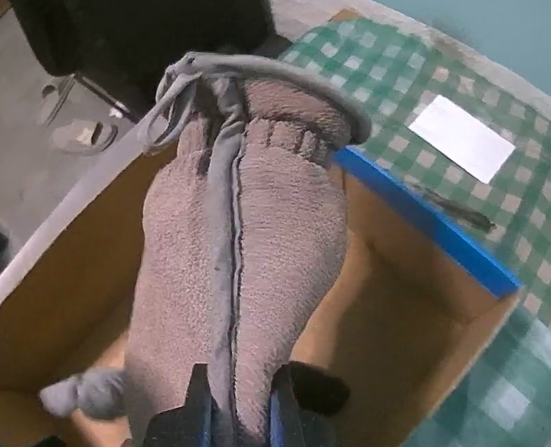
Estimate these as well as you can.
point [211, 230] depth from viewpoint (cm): 11.6
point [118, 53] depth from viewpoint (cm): 86.7
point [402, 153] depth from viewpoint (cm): 77.0
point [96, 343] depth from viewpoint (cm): 32.7
